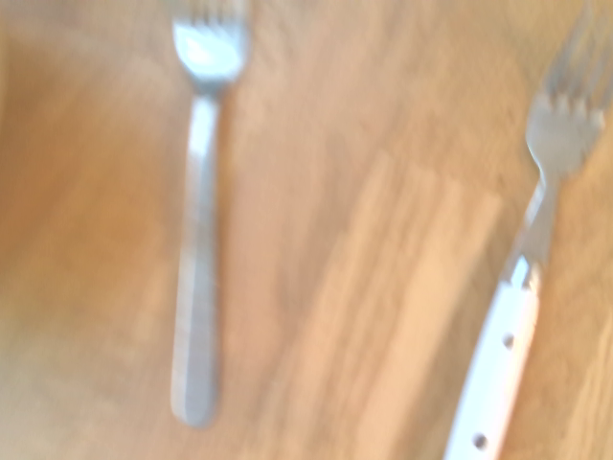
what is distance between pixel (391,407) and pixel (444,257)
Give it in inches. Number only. 2.4
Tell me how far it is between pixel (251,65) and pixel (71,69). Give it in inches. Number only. 3.0
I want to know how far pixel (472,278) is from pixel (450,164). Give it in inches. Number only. 1.8
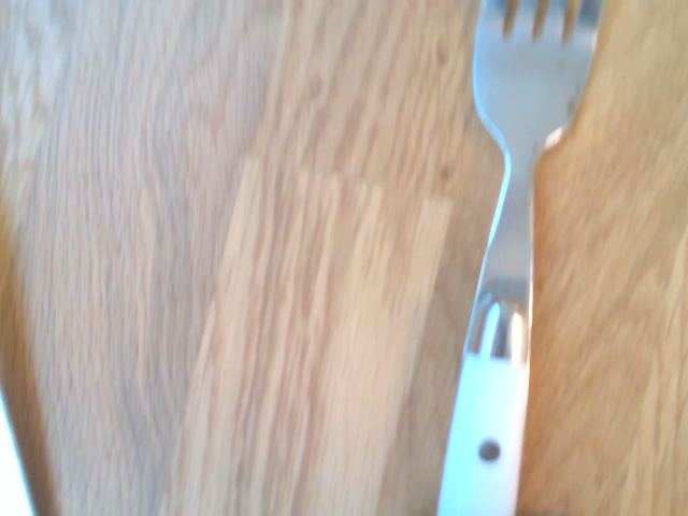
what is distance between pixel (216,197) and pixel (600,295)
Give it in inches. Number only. 3.7
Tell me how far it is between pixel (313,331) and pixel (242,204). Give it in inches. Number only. 1.4
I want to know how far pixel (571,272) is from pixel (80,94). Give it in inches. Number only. 4.9
